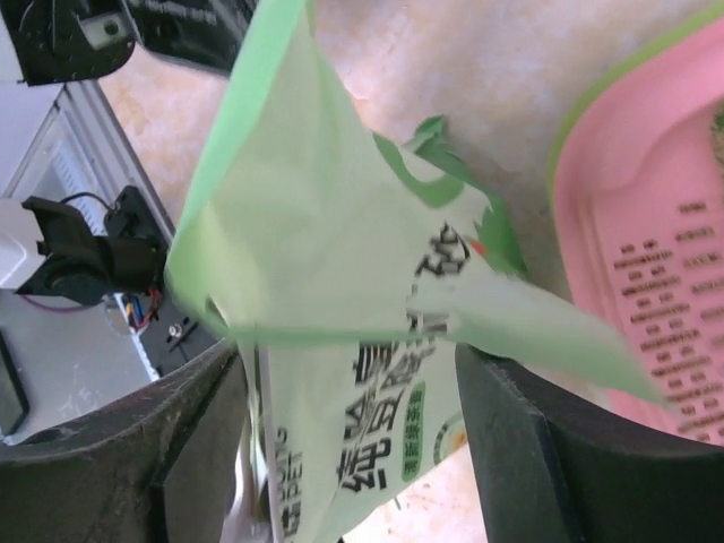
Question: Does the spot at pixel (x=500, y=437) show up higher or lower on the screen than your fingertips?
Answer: lower

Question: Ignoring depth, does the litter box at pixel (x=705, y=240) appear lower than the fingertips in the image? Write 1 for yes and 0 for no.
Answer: 0

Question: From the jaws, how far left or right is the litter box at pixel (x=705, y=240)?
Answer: right: 15.6 centimeters

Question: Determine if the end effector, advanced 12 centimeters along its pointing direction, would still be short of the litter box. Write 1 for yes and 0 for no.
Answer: 0

